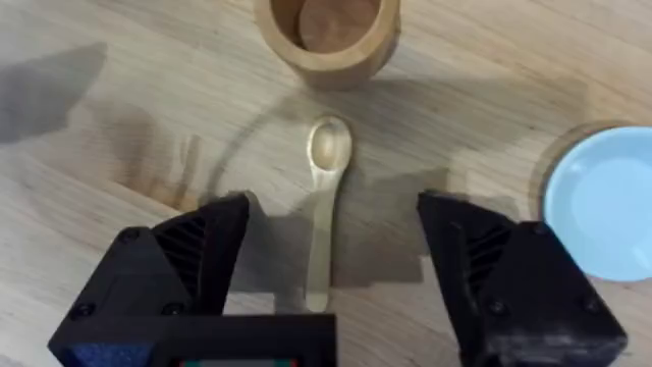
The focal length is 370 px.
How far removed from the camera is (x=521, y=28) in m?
0.193

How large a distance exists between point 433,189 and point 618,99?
0.105 m

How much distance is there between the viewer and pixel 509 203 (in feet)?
0.664

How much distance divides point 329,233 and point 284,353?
11.7 centimetres

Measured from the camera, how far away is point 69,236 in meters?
0.227

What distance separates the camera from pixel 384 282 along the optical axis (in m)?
0.213

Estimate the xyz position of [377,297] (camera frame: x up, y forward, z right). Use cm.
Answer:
(-6.9, 21.5, 2.7)

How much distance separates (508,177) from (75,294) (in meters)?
0.266

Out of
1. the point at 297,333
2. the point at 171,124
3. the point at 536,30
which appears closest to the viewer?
the point at 297,333

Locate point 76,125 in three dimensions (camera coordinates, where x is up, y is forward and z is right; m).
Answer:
(0.031, 0.219, -0.149)

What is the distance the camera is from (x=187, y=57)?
0.210 metres

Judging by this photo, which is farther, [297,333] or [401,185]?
[401,185]

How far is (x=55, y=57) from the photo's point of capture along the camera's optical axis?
0.216 metres

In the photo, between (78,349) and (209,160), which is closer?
(78,349)

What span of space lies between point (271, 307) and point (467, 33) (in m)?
0.188

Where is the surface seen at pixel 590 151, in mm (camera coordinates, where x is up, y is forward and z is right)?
(14, 188, 131)

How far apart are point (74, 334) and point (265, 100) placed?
0.462 feet

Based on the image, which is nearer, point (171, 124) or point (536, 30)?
point (536, 30)

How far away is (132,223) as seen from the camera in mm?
222

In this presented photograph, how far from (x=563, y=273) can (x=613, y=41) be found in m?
0.139

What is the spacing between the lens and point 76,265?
0.749ft

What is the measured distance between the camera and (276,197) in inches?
8.40

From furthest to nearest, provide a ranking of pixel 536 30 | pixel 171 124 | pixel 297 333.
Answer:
pixel 171 124 > pixel 536 30 > pixel 297 333
